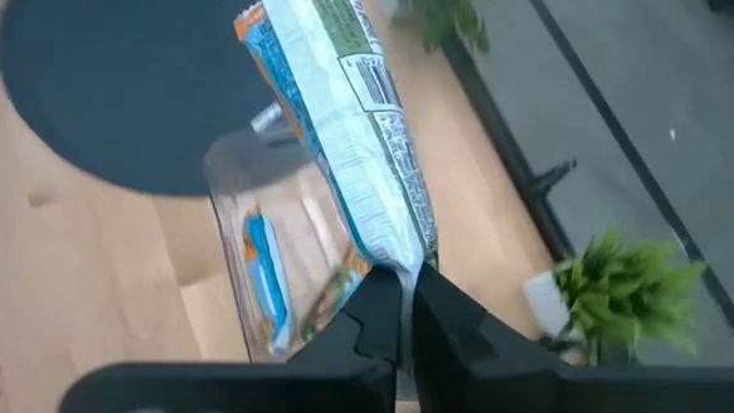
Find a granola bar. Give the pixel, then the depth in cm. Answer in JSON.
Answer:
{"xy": [343, 118], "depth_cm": 10.3}

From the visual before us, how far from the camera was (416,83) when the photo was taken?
522 mm

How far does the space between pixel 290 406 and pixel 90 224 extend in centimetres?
43.1

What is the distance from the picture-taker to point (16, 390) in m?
0.331

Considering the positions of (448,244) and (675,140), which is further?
(675,140)

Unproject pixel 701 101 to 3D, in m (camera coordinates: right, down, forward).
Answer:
(1.523, -0.477, 1.822)

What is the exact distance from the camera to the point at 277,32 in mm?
110

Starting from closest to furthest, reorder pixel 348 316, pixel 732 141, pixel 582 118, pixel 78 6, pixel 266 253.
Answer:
pixel 348 316 → pixel 266 253 → pixel 78 6 → pixel 582 118 → pixel 732 141

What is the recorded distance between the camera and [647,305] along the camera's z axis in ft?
1.069

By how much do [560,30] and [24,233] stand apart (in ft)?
6.491

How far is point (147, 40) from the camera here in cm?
45.0

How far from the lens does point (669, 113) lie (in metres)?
1.751

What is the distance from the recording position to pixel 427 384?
81mm

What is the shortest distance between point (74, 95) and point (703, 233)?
2072 mm

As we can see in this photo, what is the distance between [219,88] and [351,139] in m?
0.403

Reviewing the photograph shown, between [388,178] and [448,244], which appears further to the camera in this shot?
[448,244]

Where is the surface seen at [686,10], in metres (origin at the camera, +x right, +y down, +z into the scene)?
(1.584, -0.969, 1.983)

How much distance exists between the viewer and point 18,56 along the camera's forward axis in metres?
0.412
